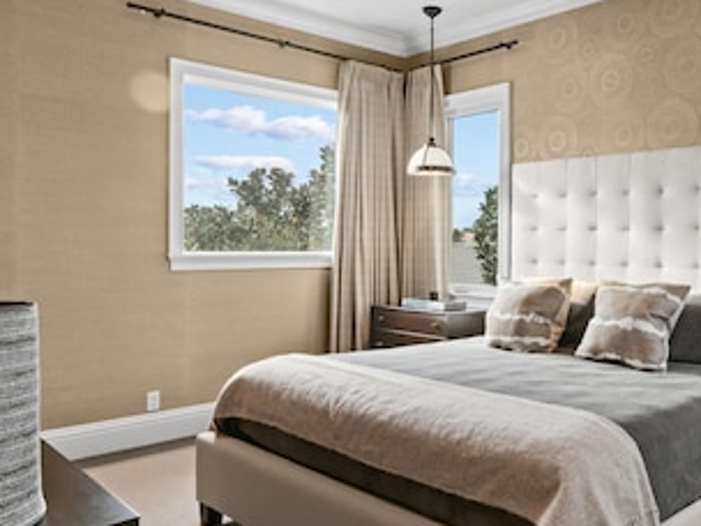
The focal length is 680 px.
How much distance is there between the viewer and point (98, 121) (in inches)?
168

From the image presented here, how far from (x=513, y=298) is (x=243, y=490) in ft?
5.39

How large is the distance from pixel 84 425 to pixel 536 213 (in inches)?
116

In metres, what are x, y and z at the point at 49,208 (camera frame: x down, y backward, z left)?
(-0.30, -4.14, 1.58)

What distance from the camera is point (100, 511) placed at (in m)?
1.05

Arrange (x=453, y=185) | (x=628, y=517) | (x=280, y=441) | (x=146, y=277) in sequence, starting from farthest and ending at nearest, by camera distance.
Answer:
(x=453, y=185)
(x=146, y=277)
(x=280, y=441)
(x=628, y=517)

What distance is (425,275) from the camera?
17.4 ft

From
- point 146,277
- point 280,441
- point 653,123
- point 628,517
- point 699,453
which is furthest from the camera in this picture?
point 146,277

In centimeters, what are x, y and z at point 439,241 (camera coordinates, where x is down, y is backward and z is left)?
(-17, -522, -70)

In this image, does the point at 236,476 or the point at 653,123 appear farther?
the point at 653,123

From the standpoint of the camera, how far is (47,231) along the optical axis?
13.6 ft

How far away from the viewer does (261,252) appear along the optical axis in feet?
16.2

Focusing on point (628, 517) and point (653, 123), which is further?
point (653, 123)

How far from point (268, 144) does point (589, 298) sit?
101 inches

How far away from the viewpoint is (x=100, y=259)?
4.29 m

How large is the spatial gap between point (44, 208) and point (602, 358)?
307 cm

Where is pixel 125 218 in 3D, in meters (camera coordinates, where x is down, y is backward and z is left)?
(-0.27, -4.37, 1.27)

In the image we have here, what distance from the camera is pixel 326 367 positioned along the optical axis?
284cm

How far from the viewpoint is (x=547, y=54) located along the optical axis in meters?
4.38

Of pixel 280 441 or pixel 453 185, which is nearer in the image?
pixel 280 441

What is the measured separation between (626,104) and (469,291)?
6.14 ft

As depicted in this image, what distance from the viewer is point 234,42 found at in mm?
4724

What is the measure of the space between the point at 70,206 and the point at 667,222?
3329 millimetres
